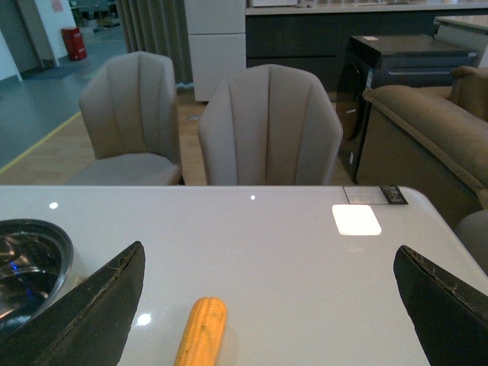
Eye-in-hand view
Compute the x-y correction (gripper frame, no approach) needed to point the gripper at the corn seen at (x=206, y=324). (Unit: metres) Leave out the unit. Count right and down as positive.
[-0.057, 0.277]
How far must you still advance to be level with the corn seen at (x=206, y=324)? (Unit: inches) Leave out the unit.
6.7
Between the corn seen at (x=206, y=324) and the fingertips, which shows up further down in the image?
the corn seen at (x=206, y=324)
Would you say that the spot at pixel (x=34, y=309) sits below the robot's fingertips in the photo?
yes
